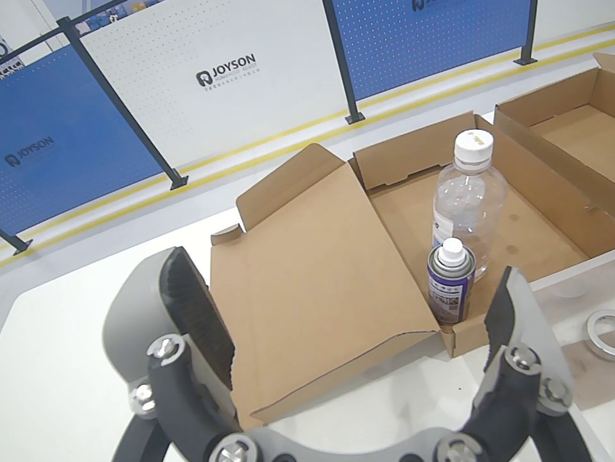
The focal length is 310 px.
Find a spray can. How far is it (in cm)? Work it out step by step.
Location: (449, 281)
Edge pixels: (428, 277), (472, 285)
Span in pixels = sqrt((472 - 428)^2 + (285 - 277)^2) = 45 px
True span: about 4.2 cm
Distance from the camera = focal length * true span / span in pixels = 310 * 4.2 / 45 = 28.9 cm
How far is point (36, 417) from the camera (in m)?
0.39
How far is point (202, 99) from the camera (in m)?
2.08
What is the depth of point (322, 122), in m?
2.41
